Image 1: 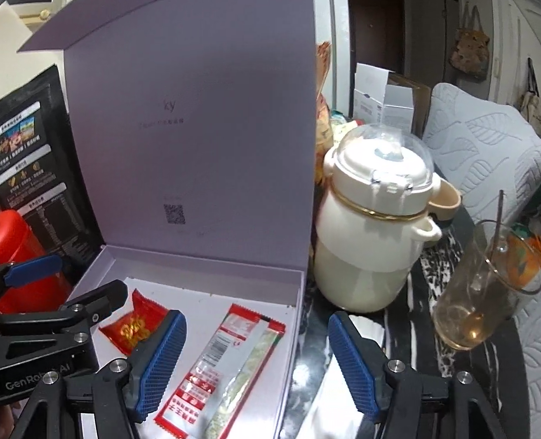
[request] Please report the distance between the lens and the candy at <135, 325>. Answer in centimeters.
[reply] 19.1 cm
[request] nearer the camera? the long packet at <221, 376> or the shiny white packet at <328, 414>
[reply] the shiny white packet
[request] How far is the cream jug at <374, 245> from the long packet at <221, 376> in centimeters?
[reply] 15.7 cm
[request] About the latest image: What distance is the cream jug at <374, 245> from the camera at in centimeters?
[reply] 16.7 cm
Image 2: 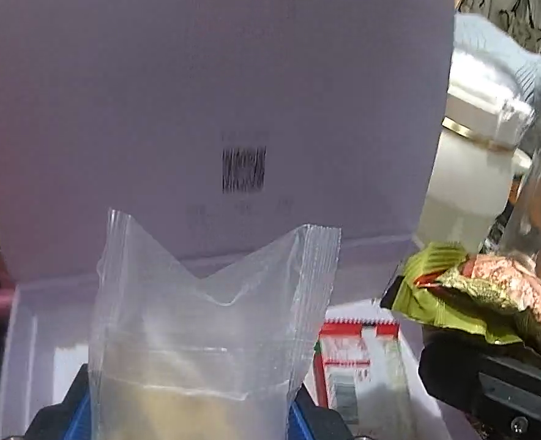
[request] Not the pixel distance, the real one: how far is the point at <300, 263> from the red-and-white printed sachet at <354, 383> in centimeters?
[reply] 12.1 cm
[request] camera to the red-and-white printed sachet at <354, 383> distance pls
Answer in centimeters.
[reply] 18.2 cm
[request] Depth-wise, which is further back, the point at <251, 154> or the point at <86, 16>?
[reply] the point at <251, 154>
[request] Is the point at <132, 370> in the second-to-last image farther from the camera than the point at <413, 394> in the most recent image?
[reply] nope
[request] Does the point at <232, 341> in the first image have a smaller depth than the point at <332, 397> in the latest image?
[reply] nope
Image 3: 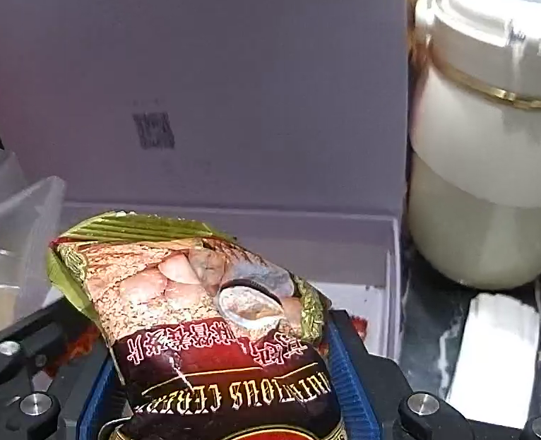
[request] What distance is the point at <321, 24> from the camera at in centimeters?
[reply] 14.5 cm
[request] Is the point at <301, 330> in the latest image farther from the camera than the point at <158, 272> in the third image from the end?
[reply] nope
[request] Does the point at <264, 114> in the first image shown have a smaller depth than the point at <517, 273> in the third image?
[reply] yep
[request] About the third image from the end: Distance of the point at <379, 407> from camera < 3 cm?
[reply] nope
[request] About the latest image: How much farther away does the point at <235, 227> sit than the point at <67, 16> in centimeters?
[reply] 5.8 cm
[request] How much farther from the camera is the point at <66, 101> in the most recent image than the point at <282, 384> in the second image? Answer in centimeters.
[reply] 10.2 cm
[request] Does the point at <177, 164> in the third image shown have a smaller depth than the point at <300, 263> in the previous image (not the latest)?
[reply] nope
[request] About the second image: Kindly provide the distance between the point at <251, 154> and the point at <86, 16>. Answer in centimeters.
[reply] 8.4 cm
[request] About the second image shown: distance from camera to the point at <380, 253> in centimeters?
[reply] 21.2 cm
